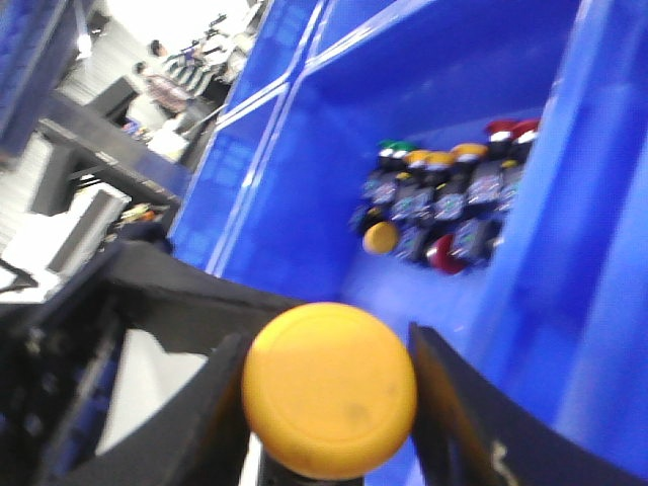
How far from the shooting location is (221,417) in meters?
0.08

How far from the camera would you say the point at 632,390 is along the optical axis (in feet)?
0.52

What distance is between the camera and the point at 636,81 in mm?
224

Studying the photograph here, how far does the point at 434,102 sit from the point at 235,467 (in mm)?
481

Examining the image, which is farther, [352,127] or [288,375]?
[352,127]

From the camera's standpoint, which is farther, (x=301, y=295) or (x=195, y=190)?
(x=195, y=190)

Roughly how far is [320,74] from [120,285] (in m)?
0.43

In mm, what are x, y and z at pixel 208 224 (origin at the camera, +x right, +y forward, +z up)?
(-233, 1032, 15)

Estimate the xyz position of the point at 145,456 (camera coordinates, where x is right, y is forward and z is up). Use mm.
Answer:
(-24, 69, -31)

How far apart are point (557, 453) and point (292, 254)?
0.55m

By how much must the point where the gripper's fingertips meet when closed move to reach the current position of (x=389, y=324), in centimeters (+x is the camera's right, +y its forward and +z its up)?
(7.2, 42.6, -6.9)

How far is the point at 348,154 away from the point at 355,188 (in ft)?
0.15

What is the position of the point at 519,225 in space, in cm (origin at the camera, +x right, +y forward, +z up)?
(8.6, 21.6, 0.3)

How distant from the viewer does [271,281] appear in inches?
23.86

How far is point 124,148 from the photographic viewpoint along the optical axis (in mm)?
1075

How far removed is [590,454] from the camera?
0.219 feet

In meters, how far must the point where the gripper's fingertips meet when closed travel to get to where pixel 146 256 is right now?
0.10

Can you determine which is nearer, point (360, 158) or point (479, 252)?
point (479, 252)

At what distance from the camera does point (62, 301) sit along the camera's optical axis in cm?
16.5

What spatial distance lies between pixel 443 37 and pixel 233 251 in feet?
1.06

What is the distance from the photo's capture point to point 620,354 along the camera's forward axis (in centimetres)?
16.3

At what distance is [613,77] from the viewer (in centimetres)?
22.0

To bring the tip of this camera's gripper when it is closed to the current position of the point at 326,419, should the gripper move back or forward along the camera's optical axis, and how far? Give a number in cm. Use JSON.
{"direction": "back", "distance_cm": 2.3}

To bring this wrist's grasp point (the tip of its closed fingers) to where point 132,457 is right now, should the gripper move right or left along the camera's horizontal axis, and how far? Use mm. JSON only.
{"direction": "left", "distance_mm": 29}

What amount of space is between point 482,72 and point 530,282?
280 millimetres

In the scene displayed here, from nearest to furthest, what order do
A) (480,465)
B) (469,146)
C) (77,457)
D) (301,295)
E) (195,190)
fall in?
1. (480,465)
2. (77,457)
3. (469,146)
4. (301,295)
5. (195,190)

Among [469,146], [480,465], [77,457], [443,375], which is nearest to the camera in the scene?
[480,465]
